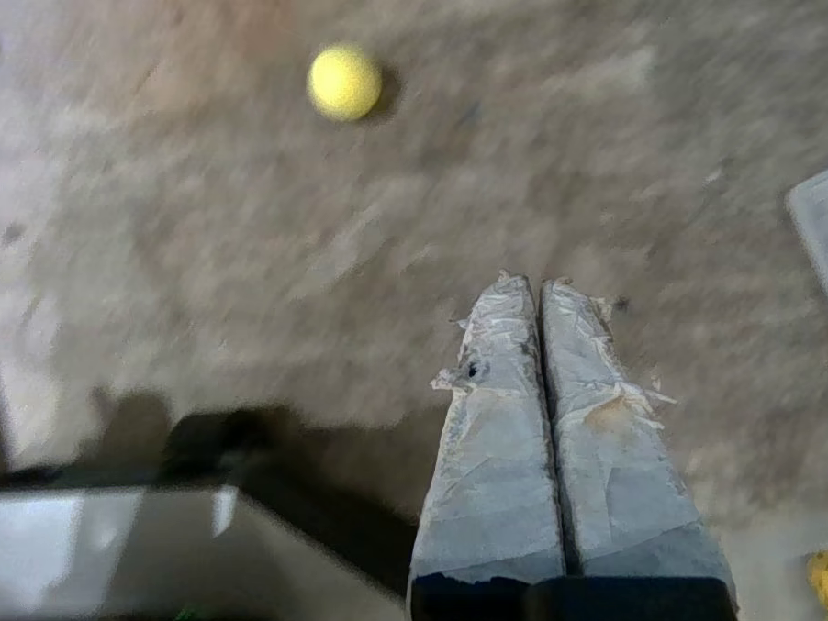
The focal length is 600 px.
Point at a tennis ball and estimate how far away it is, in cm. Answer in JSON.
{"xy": [343, 83], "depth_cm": 55.3}
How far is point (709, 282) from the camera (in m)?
0.593
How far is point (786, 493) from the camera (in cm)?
61.5
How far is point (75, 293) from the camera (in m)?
0.667
